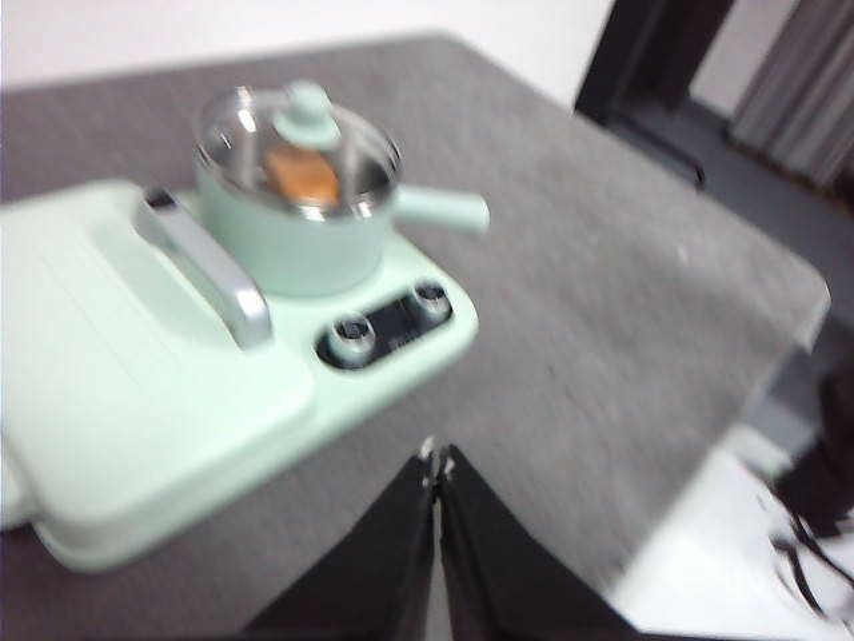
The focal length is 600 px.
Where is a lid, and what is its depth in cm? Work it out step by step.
Position in the image: (291, 150)
Edge pixels: (207, 103), (389, 194)
Apparent size = √((389 - 207)² + (194 - 103)²) = 203 px
Actual size ≈ 15.9 cm
Depth = focal length · actual size / apparent size = 600 · 15.9 / 203 = 47.0 cm
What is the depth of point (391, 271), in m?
0.537
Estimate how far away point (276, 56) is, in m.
0.871
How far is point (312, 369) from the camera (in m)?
0.437
